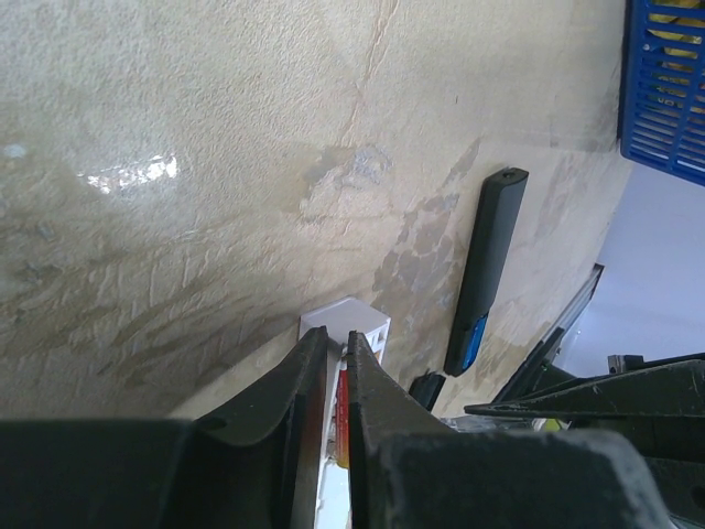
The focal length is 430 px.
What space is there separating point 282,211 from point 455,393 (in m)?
0.286

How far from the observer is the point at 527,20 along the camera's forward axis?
0.202 meters

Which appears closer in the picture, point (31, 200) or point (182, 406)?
point (31, 200)

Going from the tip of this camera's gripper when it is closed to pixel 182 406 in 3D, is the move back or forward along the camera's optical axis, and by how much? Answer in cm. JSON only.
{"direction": "back", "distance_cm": 1.8}

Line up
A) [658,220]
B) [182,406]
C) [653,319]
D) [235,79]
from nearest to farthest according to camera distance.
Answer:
[235,79], [182,406], [658,220], [653,319]

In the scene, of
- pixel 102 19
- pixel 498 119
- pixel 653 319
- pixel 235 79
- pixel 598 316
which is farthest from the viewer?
pixel 598 316

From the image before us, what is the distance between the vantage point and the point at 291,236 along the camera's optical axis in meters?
0.138

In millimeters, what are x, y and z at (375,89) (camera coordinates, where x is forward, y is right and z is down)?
(141, 5, -58)

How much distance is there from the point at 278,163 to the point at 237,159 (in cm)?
1.4

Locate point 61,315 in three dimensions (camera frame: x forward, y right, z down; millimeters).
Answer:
(93, -65, 10)

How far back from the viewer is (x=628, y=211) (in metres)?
0.686

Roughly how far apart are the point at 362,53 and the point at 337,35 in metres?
0.012

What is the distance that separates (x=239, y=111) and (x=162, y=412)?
0.088 metres

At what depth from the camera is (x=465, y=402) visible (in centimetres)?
40.3

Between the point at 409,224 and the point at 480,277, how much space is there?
8.8cm

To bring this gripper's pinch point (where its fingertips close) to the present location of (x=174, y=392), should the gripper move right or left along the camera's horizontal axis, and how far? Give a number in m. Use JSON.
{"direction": "left", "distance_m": 0.046}

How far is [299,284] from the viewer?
150 millimetres

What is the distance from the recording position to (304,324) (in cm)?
15.8

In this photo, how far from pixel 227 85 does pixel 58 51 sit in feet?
0.113

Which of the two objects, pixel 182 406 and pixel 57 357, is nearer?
pixel 57 357

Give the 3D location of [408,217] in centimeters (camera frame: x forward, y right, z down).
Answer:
(18.9, 2.1, -2.2)

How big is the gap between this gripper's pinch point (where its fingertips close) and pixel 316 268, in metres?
0.026

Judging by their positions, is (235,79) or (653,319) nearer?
(235,79)

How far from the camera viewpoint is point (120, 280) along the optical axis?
0.328 feet

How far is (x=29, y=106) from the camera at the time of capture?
0.245 feet

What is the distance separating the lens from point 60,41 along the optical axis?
7.4cm

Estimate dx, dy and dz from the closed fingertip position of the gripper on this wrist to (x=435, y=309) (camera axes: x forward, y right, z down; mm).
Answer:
(106, 53, 0)
